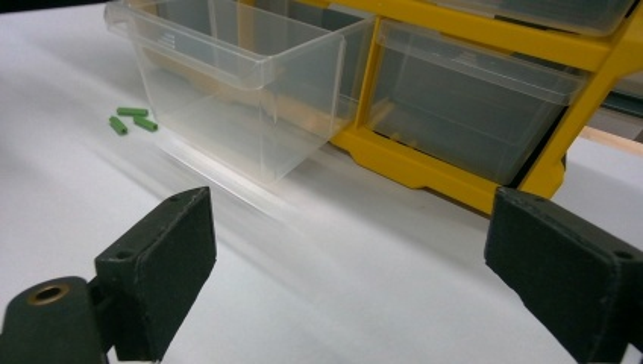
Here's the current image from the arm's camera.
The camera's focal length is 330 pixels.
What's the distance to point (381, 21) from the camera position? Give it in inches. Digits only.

8.1

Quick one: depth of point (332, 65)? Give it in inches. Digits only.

7.7

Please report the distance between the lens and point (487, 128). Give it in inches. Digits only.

8.3

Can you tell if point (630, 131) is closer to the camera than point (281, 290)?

no

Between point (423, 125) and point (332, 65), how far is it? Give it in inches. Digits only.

3.2

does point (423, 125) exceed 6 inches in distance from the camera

yes

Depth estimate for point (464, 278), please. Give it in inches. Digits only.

7.4

